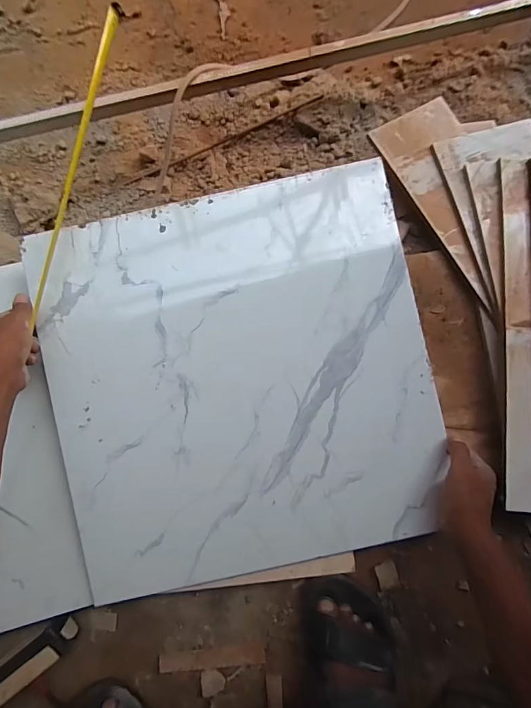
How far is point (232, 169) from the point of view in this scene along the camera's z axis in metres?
0.76

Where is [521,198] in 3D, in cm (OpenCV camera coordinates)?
(36.5, -22.0, 61.4)

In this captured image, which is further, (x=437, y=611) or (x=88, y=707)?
(x=437, y=611)

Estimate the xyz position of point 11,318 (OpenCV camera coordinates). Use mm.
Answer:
(-294, -41, 433)

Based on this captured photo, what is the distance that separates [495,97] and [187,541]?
2.975ft

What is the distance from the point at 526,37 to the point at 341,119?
46.3 cm

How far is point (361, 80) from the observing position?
33.55 inches

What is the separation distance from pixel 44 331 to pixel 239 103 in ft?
1.97

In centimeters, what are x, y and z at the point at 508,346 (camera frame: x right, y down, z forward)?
(33.2, -0.8, 57.0)

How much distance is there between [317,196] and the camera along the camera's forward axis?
1.787 feet

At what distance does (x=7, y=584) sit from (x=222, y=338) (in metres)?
0.43

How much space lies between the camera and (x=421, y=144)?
0.66 meters

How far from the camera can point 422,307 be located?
2.038ft

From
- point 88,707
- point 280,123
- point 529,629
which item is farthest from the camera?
point 280,123

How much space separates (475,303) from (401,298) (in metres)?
0.15

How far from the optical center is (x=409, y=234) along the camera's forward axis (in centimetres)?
67.0

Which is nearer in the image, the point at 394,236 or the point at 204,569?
the point at 204,569

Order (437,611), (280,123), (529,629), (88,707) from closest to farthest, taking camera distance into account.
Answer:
(529,629)
(88,707)
(437,611)
(280,123)

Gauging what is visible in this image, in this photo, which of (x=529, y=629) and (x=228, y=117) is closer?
(x=529, y=629)

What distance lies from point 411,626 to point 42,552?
1.694 ft

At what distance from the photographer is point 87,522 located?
18.68 inches

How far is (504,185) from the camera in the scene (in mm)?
621

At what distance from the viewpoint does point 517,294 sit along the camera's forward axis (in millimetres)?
583
